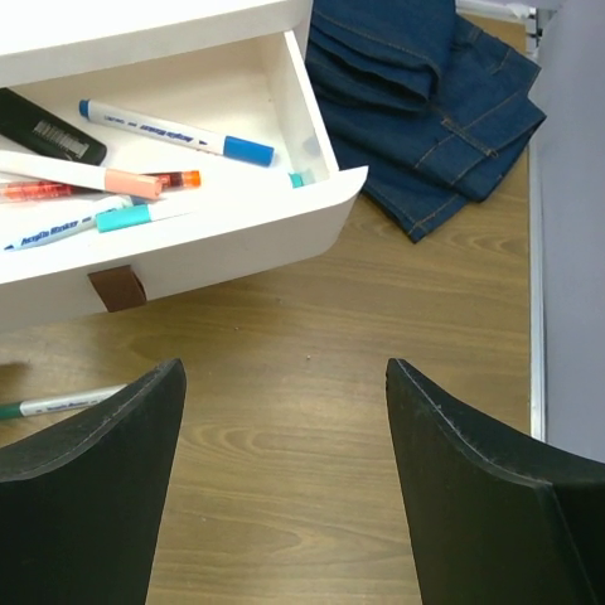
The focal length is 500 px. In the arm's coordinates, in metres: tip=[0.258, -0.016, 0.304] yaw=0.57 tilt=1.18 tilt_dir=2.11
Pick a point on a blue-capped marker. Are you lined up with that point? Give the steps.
Blue-capped marker: pixel (127, 120)
Where the gripper would land, going straight down: (266, 430)
Gap right in the picture: about -0.092 m
Gap up in the picture: about 0.177 m
Picture right, in the arm's axes = (cos(yaw), sin(yaw)) = (cos(0.57), sin(0.57)) = (0.842, 0.540)
Picture up, in the arm's axes = (-sin(yaw), cos(yaw)) = (-0.540, 0.842)
Move = gap right * picture right + gap up * picture up = -0.092 * (0.842, 0.540) + 0.177 * (-0.540, 0.842) = (-0.173, 0.099) m
New position = tip + move = (0.258, -0.016) + (-0.173, 0.099) = (0.085, 0.083) m
Length of the move = sqrt((-0.173)^2 + 0.099^2) = 0.199 m
Lined up (within 0.02 m)? 0.199 >= 0.02, so no
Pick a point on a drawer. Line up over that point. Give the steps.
Drawer: pixel (245, 88)
Where the gripper would land, going straight down: (266, 430)
Gap right in the picture: about -0.020 m
Gap up in the picture: about 0.209 m
Picture right, in the arm's axes = (cos(yaw), sin(yaw)) = (cos(0.57), sin(0.57)) = (0.842, 0.540)
Picture up, in the arm's axes = (-sin(yaw), cos(yaw)) = (-0.540, 0.842)
Move = gap right * picture right + gap up * picture up = -0.020 * (0.842, 0.540) + 0.209 * (-0.540, 0.842) = (-0.130, 0.165) m
New position = tip + move = (0.258, -0.016) + (-0.130, 0.165) = (0.128, 0.149) m
Length of the move = sqrt((-0.130)^2 + 0.165^2) = 0.210 m
Lined up before the move (within 0.02 m)? 0.210 >= 0.02, so no
